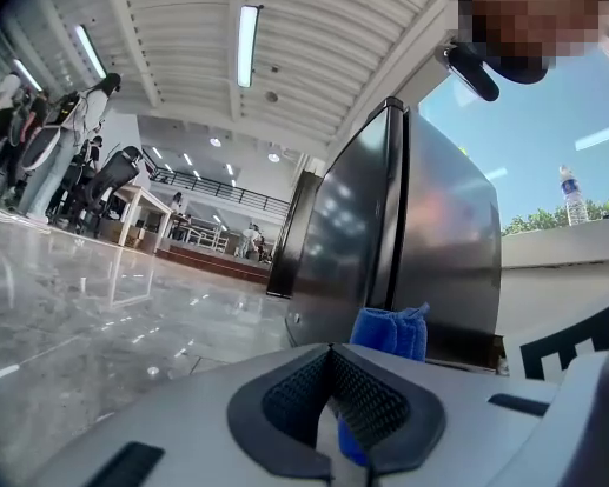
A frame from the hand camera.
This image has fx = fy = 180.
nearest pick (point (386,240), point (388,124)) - point (386,240)
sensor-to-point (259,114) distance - 3.3 meters
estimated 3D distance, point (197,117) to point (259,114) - 1.4 meters
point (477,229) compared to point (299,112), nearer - point (477,229)
